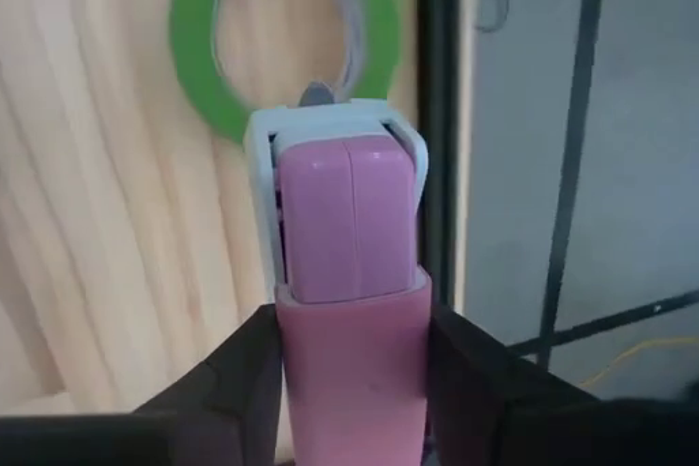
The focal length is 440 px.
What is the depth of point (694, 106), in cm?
154.1
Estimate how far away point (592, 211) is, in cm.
156.0
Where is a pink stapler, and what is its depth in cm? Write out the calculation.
Location: (337, 154)
Endpoints: (276, 304), (429, 291)
Apparent size = √((429 − 276)² + (304 − 291)²) = 154 px
Actual size ≈ 3.1 cm
Depth = focal length × actual size ÷ apparent size = 440 × 3.1 ÷ 154 = 8.9 cm
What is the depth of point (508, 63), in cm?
126.8
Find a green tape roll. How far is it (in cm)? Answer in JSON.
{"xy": [213, 96], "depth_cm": 22.3}
